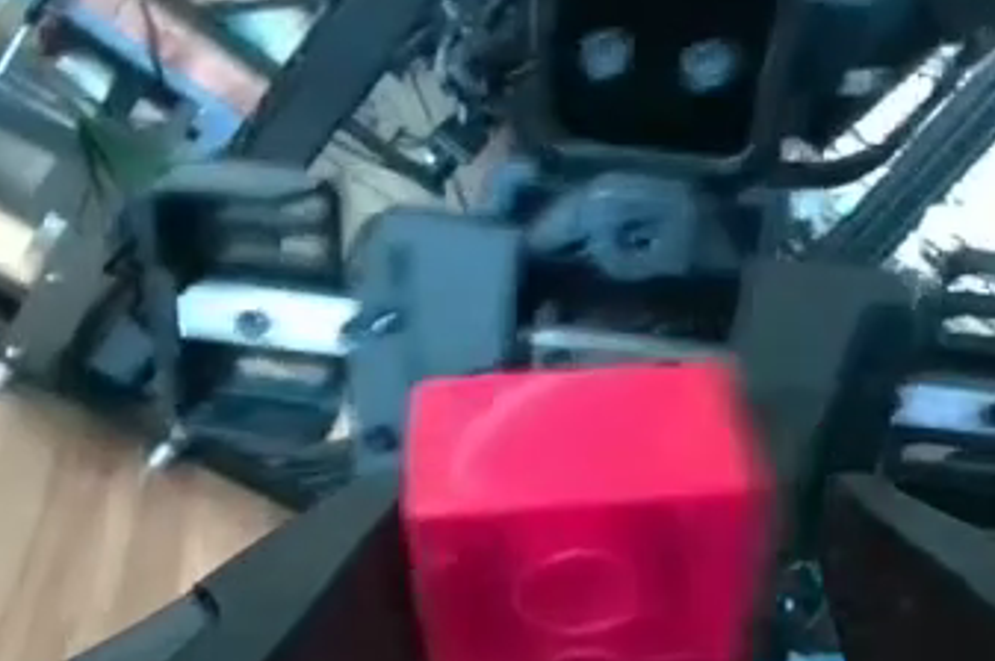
What's the straight-line gap from fingertip to the red block seen at [583, 476]?
0.025 metres.
